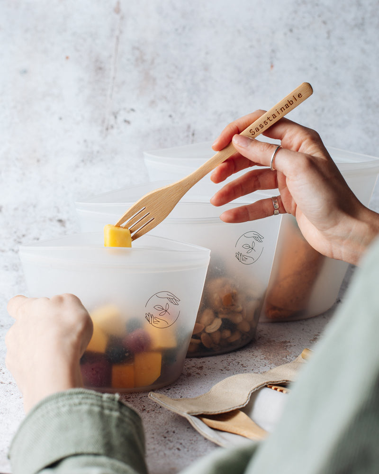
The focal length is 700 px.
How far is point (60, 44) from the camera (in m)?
0.77
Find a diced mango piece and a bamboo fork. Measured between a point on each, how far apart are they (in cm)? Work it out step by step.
Diced mango piece: pixel (147, 368), depth ≈ 54.9 cm
Bamboo fork: pixel (178, 189), depth ≈ 56.8 cm
Offset in the image plane ≈ 14.3 cm
Depth offset = 56.8 − 54.9 = 1.9 cm
Straight-line distance = √(offset in the image plane² + depth offset²) = √(14.3² + 1.9²) = 14.4 cm
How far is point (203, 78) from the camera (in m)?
0.78
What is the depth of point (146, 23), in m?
0.77
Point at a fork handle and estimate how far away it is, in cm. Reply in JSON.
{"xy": [254, 130], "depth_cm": 56.8}
